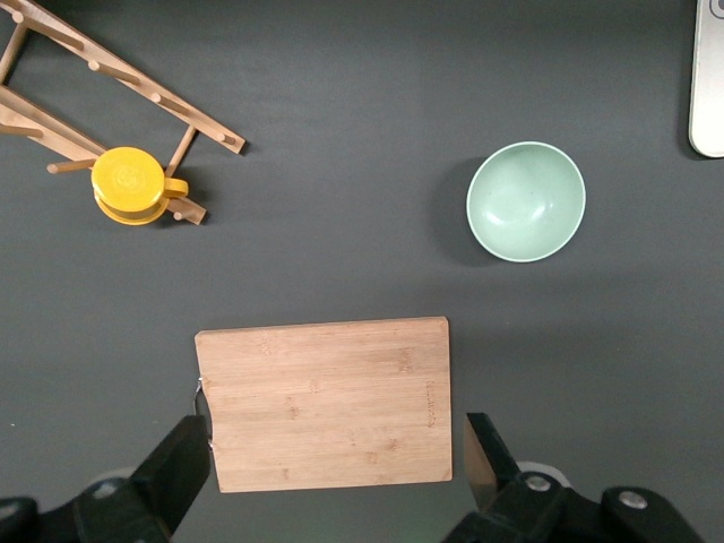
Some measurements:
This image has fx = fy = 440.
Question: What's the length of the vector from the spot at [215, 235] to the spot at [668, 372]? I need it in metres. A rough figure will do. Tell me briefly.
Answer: I'd say 0.63 m.

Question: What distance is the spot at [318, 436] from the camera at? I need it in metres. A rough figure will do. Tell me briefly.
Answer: 0.60 m from the camera.

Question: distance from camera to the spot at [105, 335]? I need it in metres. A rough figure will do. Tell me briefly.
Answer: It's roughly 0.58 m from the lens.

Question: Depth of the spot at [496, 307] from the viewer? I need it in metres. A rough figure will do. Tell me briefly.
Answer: 0.57 m from the camera.

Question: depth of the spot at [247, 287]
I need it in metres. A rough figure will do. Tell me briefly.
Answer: I'd say 0.57 m.

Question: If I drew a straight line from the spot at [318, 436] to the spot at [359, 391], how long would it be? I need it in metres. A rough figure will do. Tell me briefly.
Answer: Just about 0.09 m.

